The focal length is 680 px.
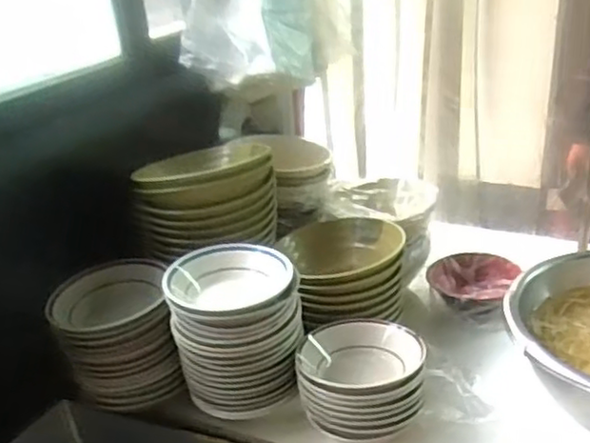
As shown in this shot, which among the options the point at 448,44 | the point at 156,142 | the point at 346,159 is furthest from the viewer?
the point at 448,44

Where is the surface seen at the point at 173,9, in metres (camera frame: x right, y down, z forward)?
(-0.200, -0.353, 1.211)

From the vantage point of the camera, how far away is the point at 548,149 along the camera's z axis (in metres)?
2.59

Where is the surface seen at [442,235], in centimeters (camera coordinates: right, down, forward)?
(27.2, 2.7, 123.4)

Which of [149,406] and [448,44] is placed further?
[448,44]

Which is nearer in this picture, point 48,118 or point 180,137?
point 48,118

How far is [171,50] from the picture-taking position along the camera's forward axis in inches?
44.33

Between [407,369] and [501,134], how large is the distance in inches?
78.14

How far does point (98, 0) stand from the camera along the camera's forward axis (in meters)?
1.02

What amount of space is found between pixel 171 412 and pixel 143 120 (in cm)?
45.4

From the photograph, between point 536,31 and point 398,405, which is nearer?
point 398,405

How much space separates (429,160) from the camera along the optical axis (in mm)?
2532

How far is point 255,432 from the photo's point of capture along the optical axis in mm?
939

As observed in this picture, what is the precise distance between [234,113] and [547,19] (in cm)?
167.8

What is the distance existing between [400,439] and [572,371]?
243 mm

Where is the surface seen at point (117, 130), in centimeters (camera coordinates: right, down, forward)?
(-26.6, -13.3, 108.1)

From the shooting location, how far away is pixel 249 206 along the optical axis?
3.474 ft

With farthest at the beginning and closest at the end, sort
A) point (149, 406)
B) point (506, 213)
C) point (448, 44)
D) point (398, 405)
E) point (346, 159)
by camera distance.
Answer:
point (506, 213)
point (448, 44)
point (346, 159)
point (149, 406)
point (398, 405)

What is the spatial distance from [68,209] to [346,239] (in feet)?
1.37

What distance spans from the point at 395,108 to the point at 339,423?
55.20 inches

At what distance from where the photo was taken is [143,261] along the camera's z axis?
1.01 meters

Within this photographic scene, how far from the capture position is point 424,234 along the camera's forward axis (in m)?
1.19

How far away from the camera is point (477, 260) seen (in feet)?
4.10
